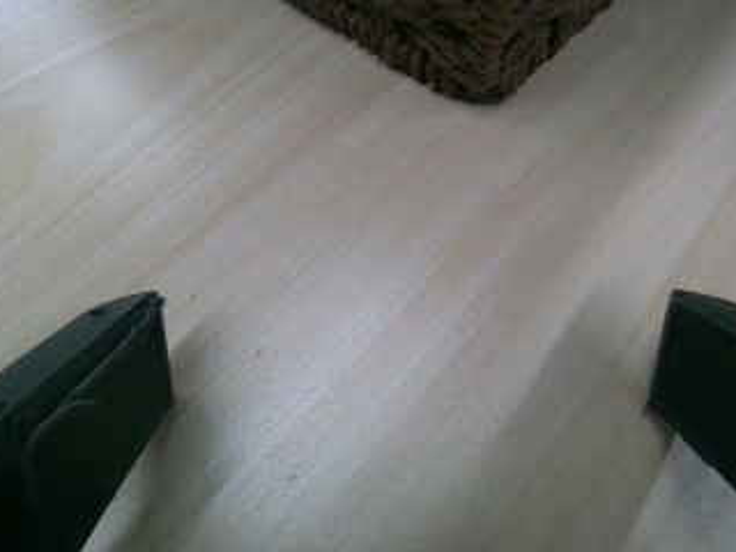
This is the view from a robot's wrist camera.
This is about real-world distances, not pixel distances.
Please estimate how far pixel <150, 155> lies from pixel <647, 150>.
approximately 16.0 centimetres
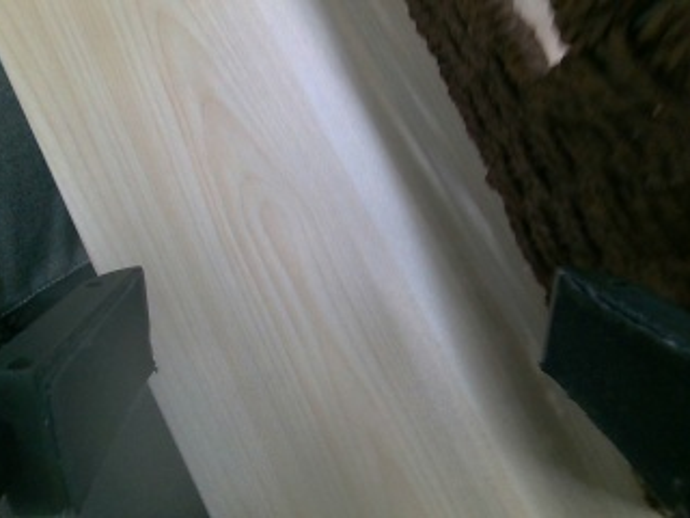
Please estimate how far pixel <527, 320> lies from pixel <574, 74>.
approximately 10.0 centimetres
